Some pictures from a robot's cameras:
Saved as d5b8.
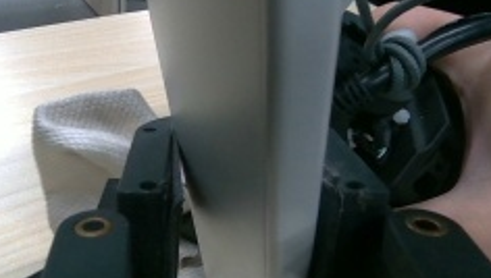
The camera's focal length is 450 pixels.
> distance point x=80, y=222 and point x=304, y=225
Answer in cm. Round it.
4 cm
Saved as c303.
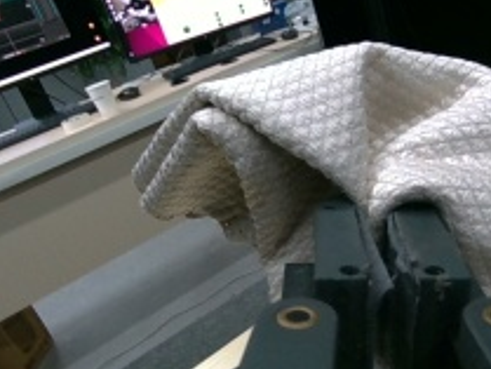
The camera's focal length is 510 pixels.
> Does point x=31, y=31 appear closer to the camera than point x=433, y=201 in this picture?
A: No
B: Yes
A
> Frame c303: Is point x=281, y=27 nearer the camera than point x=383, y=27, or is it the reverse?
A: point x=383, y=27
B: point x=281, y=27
A
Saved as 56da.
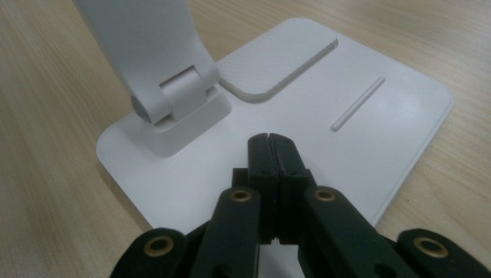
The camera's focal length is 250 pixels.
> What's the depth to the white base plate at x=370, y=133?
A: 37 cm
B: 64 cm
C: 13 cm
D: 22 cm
C
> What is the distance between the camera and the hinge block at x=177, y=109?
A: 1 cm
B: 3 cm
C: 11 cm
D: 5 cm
C
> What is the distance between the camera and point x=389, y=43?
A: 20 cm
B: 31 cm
A
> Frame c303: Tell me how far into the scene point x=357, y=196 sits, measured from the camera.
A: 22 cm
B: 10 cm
B
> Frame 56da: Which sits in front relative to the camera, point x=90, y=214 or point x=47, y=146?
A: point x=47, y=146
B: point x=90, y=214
B
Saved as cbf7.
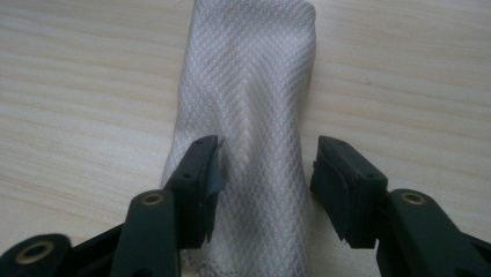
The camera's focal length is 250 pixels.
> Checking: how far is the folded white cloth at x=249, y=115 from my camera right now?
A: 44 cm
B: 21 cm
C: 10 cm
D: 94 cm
C
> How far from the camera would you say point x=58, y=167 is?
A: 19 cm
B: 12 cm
B
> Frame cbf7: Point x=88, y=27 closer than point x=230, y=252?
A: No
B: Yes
A
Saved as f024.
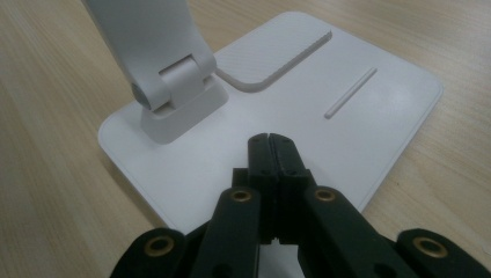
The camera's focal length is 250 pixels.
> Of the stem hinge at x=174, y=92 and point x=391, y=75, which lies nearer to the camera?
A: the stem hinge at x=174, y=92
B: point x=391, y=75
A
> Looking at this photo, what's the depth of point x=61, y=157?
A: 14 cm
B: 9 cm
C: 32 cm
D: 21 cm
A
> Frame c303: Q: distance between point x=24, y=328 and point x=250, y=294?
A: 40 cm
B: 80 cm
B
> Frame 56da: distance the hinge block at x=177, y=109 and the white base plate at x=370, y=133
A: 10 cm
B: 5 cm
A
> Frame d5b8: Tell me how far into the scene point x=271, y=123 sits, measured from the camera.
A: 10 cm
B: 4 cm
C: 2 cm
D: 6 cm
D
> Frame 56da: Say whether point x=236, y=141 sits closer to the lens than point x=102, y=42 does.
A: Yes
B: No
B
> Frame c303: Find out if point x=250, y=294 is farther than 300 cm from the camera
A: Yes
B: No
B
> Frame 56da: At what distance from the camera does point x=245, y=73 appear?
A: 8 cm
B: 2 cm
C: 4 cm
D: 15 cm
D
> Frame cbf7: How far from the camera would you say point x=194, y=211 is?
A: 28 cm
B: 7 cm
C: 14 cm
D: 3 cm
B
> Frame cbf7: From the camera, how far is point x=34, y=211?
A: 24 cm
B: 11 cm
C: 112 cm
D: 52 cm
B
